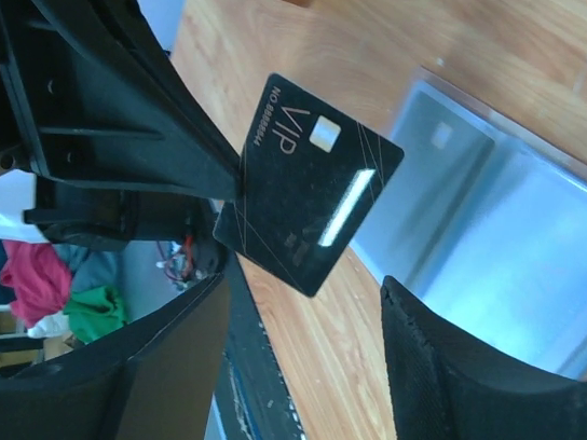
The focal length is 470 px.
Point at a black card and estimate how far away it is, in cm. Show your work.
Location: (317, 162)
Edges: (242, 153), (359, 226)
Size in the image = sqrt((359 - 242)**2 + (226 - 153)**2) = 138 px
Real size ~ 5.2 cm
Depth = focal length * real size / size in the image = 470 * 5.2 / 138 = 17.7 cm
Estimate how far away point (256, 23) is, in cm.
40.6
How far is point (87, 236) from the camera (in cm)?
41.7
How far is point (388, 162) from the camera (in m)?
0.158
